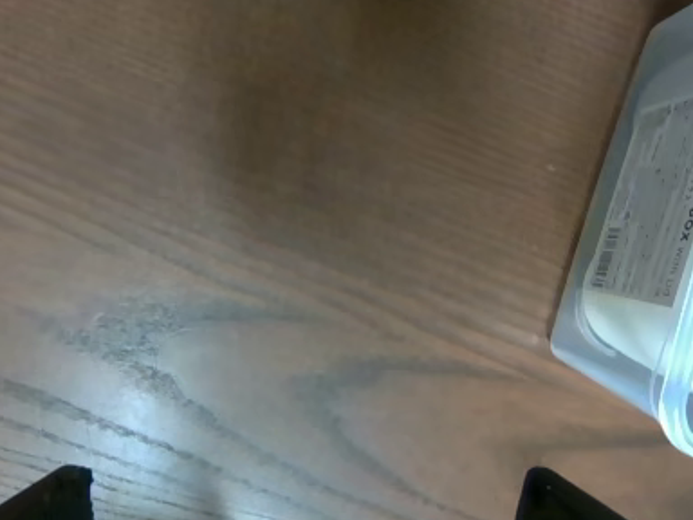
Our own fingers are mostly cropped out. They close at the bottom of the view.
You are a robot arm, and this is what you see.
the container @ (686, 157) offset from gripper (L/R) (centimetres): 13.3 right
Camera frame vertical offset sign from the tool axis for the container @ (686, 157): up
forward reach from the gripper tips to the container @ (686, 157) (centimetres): 13.2
